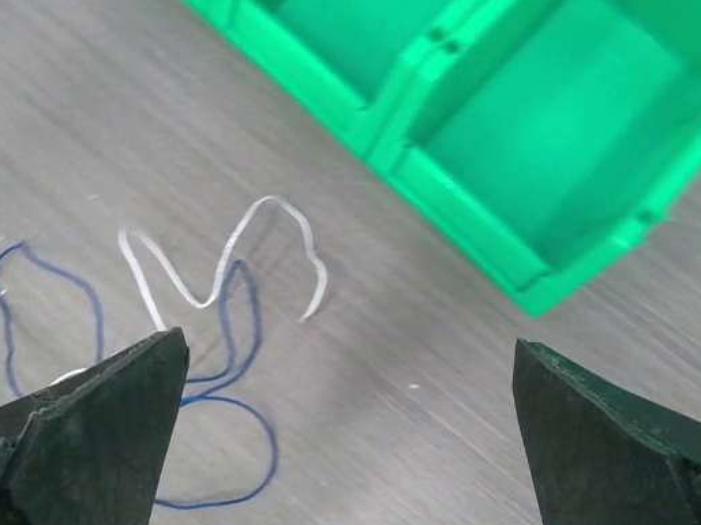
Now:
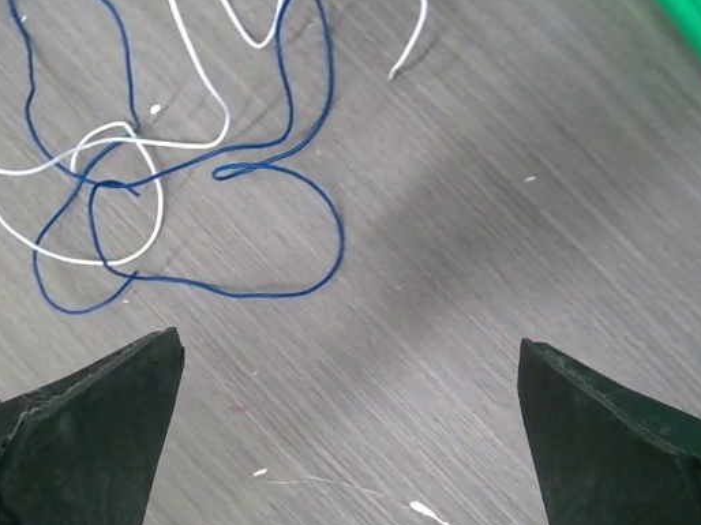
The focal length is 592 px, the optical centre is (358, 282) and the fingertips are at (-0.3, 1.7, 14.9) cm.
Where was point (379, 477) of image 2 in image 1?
out of view
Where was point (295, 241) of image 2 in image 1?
[235, 454]
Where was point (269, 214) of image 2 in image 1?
[213, 434]
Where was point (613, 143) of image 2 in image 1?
[467, 356]
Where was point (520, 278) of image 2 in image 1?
[418, 464]
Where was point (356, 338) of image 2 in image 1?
out of view
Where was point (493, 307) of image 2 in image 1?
[400, 490]
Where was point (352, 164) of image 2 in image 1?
[278, 387]
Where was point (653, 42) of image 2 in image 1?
[481, 287]
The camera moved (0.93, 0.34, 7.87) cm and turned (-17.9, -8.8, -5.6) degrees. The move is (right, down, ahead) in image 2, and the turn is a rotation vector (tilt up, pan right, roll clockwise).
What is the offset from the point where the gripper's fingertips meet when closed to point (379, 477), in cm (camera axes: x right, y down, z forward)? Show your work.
In image 1: out of view, so can't triangulate
Depth by eye: about 28.9 cm
Right of the camera = (x - centre x) * depth / focal length = (379 - 358) * 28.9 / 592 = 1.0 cm
Down from the camera = (y - centre y) * depth / focal length = (477 - 282) * 28.9 / 592 = 9.5 cm
Offset = (right, down, depth) - fingertips = (1.0, 9.5, 28.9) - (-0.3, 1.7, 14.9) = (1.3, 7.8, 14.0) cm
Between the fingers? no
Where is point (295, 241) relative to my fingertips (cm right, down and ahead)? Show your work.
In image 1: (235, 454)
Lens distortion: small
Corrected for the turn = (235, 454) rotated by (17.9, 8.8, 5.6) degrees = (325, 255)
Parallax in x = 325 - 295 = 30 px
Pixels from centre = 325 - 358 = -33 px
Depth = (focal length * move right - pixels from centre * move ahead) / parallax = (592 * 0.93 - (-33) * 7.87) / 30 = (550.56 - (-259.71)) / 30 = 810.27 / 30 = 27.0 cm
Right of the camera = (x - centre x) * depth / focal length = (295 - 358) * 27.0 / 592 = -2.9 cm
Down from the camera = (y - centre y) * depth / focal length = (241 - 282) * 27.0 / 592 = -1.9 cm
Offset = (right, down, depth) - fingertips = (-2.9, -1.9, 27.0) - (-0.3, 1.7, 14.9) = (-2.6, -3.6, 12.1) cm
Between the fingers? no
